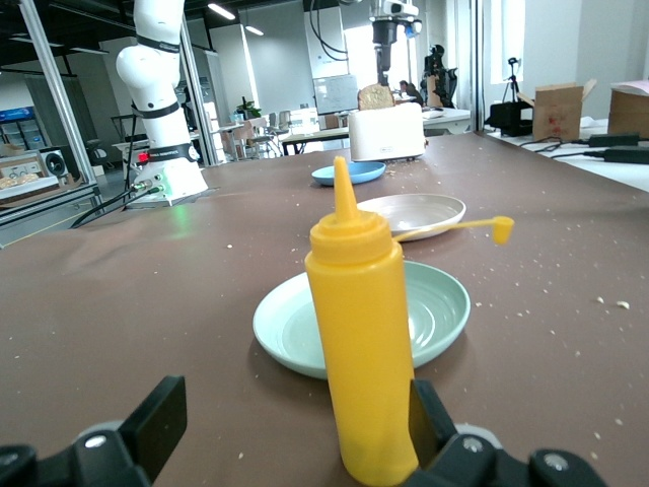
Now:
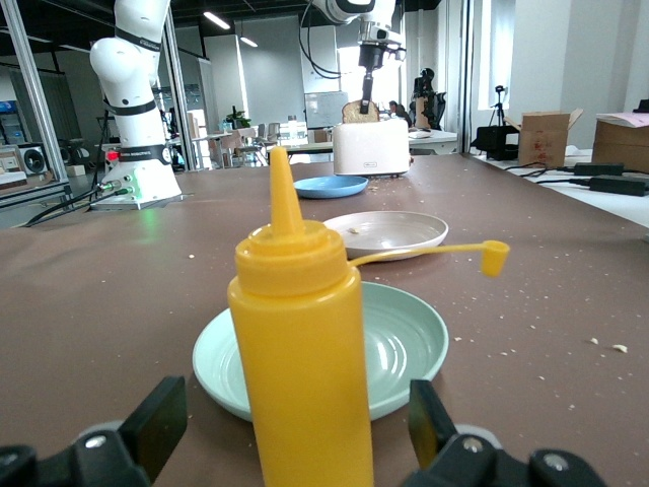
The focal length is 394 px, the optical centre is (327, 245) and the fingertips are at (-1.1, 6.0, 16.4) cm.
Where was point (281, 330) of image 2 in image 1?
[349, 288]
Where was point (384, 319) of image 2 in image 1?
[412, 290]
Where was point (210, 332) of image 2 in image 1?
[263, 308]
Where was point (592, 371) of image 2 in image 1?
[597, 325]
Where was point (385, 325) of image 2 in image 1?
[414, 295]
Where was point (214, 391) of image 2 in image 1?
[277, 352]
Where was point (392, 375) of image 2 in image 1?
[423, 336]
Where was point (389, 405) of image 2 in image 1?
[424, 356]
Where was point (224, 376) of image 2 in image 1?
[281, 342]
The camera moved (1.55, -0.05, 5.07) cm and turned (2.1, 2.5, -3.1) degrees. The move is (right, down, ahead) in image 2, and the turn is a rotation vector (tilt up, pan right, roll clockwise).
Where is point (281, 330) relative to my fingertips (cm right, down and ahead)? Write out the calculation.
Match in image 1: (349, 288)
Lens distortion: small
Corrected for the turn = (349, 288) rotated by (-2.1, -2.5, 3.1) degrees = (329, 303)
Disparity in x = 329 - 281 = 48 px
Pixels from centre = 329 - 327 = 2 px
Depth = (focal length * move right - pixels from centre * move ahead) / disparity = (394 * 1.55 - 2 * 5.07) / 48 = (610.7 - 10.14) / 48 = 600.56 / 48 = 12.5 cm
Right of the camera = (x - centre x) * depth / focal length = (281 - 327) * 12.5 / 394 = -1.5 cm
Down from the camera = (y - centre y) * depth / focal length = (330 - 245) * 12.5 / 394 = 2.7 cm
Offset = (right, down, depth) - fingertips = (-1.5, 2.7, 12.5) - (-1.1, 6.0, 16.4) = (-0.4, -3.3, -3.9) cm
Would closing now pinch that exact spot? no
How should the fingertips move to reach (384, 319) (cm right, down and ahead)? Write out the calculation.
Match in image 1: (412, 290)
Lens distortion: small, but there's too little parallax to triangulate reliably
Depth by eye ~ 35.9 cm
Right of the camera = (x - centre x) * depth / focal length = (384 - 327) * 35.9 / 394 = 5.2 cm
Down from the camera = (y - centre y) * depth / focal length = (319 - 245) * 35.9 / 394 = 6.7 cm
Offset = (right, down, depth) - fingertips = (5.2, 6.7, 35.9) - (-1.1, 6.0, 16.4) = (6.3, 0.7, 19.5) cm
Would closing now pinch that exact spot? no
